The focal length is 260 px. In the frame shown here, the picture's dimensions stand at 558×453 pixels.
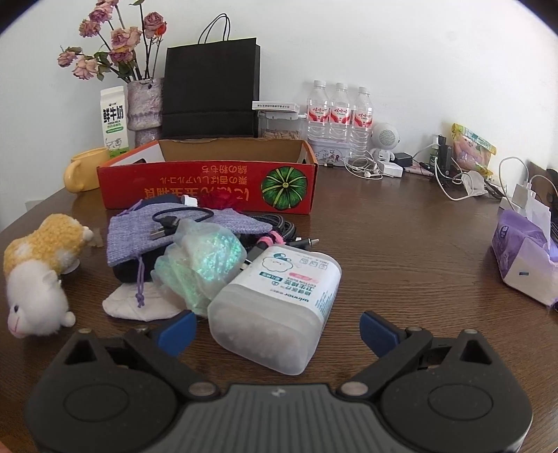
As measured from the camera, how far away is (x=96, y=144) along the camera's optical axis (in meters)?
0.71

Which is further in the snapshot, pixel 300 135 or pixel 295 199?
pixel 300 135

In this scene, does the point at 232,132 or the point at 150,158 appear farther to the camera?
the point at 232,132

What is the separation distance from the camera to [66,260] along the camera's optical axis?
0.18 metres

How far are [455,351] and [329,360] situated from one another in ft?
0.35

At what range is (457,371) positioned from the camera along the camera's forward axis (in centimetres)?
5.4

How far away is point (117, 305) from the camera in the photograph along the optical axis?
0.17 meters

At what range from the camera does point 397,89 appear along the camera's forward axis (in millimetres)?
607

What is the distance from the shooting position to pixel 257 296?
148 millimetres

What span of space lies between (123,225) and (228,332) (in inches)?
5.68

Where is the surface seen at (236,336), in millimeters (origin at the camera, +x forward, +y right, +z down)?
(149, -26, 51)

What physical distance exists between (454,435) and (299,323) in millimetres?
107

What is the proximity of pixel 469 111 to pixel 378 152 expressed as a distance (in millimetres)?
406

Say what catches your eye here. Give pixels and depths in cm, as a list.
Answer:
- cotton-swab tub (279, 310): 14.1 cm
- red box (209, 185): 32.5 cm

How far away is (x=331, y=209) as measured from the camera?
37.4 cm

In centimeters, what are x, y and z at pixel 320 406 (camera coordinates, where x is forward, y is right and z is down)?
(5.0, 0.9, 3.4)

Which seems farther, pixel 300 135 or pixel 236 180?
pixel 300 135

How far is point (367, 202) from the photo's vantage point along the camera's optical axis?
414mm
